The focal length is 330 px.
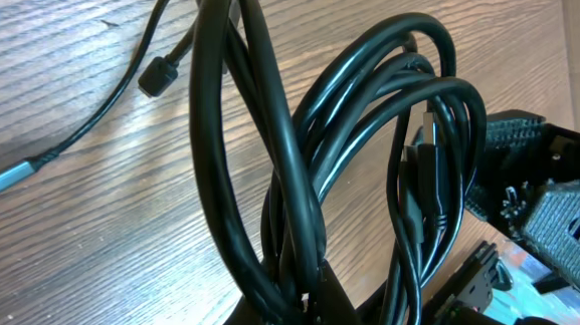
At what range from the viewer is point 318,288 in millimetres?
71

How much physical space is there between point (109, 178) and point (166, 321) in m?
0.123

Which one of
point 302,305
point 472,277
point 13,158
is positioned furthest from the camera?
point 472,277

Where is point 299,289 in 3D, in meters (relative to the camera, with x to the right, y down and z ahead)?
(0.002, 0.028, 0.073)

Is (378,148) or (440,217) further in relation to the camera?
(378,148)

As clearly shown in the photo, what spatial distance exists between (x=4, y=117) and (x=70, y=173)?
0.048 m

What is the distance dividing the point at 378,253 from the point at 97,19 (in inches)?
13.89

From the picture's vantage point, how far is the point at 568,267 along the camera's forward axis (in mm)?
105

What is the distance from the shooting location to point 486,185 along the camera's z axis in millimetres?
176

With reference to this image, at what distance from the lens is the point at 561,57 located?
2.069ft

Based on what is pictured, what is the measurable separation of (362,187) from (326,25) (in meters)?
0.175

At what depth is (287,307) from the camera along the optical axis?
0.222ft

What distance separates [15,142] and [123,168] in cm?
6.1

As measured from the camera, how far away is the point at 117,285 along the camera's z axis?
24.2cm

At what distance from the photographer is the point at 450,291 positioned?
0.446m

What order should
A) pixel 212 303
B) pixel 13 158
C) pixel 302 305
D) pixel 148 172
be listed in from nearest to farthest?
pixel 302 305
pixel 13 158
pixel 148 172
pixel 212 303

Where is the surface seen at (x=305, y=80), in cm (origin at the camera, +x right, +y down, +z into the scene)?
(1.5, -7.9, 31.3)

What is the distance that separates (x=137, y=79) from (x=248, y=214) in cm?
14.0

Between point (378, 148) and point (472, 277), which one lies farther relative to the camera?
point (472, 277)

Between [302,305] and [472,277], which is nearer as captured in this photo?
[302,305]

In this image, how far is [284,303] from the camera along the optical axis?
6.7cm

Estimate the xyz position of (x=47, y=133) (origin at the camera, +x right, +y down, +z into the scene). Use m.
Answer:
(-0.155, -0.018, 0.213)

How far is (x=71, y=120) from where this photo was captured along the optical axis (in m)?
0.220
